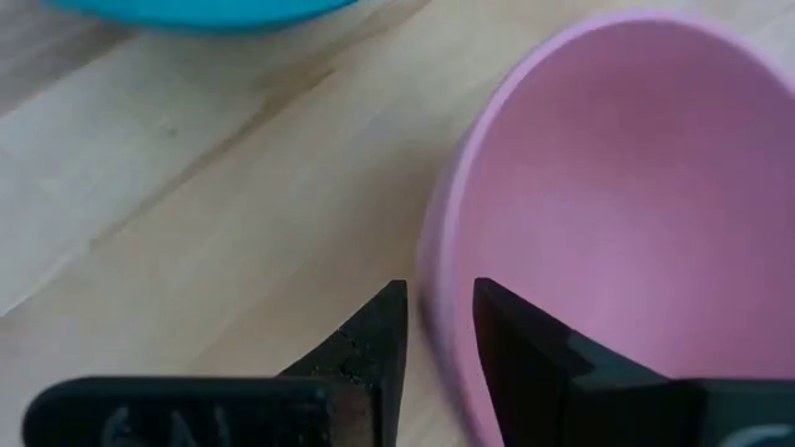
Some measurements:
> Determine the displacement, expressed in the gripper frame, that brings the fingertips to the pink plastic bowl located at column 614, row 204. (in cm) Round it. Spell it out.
Right: seven centimetres; up: one centimetre; forward: six centimetres
